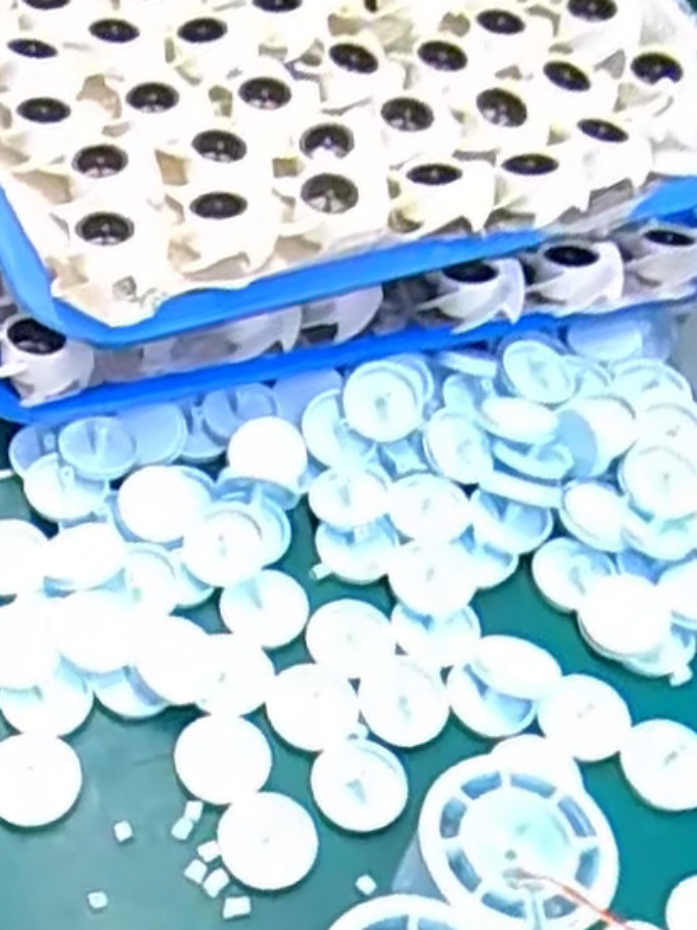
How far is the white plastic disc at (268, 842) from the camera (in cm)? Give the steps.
Opposite edges: (216, 842), (319, 842)
Physical size ≈ 3.3 cm
Size in the image = 319 - 216 = 103 px
Focal length ≈ 1220 px
Distance = focal length · physical size / size in the image = 1220 · 3.3 / 103 = 39.1 cm
